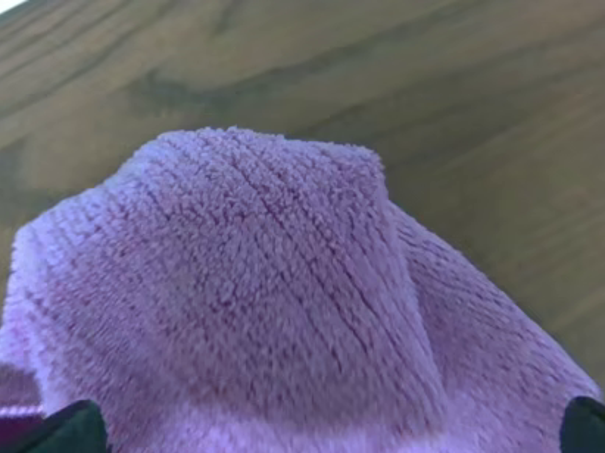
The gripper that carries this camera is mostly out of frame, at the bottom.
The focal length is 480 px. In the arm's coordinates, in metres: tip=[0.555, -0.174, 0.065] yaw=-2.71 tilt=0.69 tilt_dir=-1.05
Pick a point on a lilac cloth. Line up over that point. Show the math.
Lilac cloth: pixel (331, 389)
Spot straight below the gripper: (336, 424)
Error right in the picture ≈ -0.001 m
Error up in the picture ≈ 0.010 m
Picture right, in the arm's axes = (cos(yaw), sin(yaw)) = (cos(-2.71), sin(-2.71)) = (-0.908, -0.418)
Picture up, in the arm's axes = (-sin(yaw), cos(yaw)) = (0.418, -0.908)
Move = error right × picture right + error up × picture up = -0.001 × (-0.908, -0.418) + 0.010 × (0.418, -0.908) = (0.005, -0.009) m
Target = tip + move = (0.555, -0.174) + (0.005, -0.009) = (0.560, -0.183) m
Length of the move = √(0.005² + (-0.009)²) = 0.010 m
Already lined up (within 0.02 m)? 0.010 < 0.02, so yes
